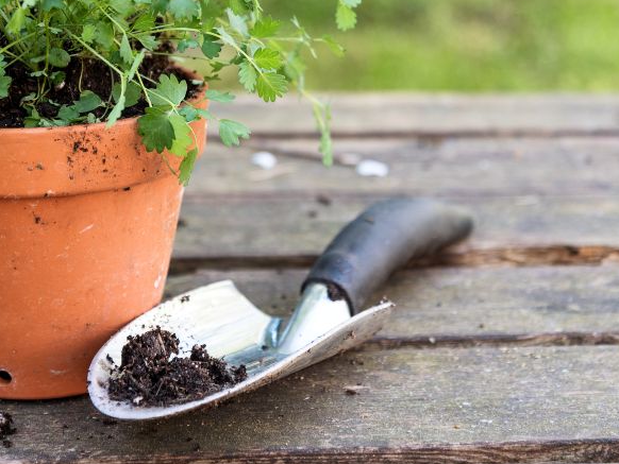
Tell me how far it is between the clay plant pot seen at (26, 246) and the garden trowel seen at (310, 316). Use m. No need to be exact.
Just about 0.15 m.
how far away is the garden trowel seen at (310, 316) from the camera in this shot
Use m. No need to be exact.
That's 0.94 m.
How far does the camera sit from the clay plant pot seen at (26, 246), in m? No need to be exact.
It's about 0.89 m away.
